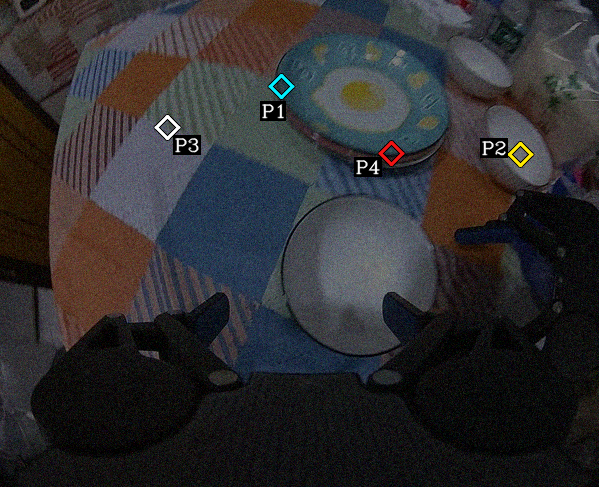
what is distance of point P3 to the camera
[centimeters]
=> about 28.8 cm
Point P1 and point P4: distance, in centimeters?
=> about 12.7 cm
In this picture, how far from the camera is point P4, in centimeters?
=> about 23.9 cm
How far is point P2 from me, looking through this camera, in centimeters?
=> about 28.6 cm
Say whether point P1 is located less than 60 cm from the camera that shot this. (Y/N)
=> Y
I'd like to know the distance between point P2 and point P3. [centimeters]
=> about 45.6 cm
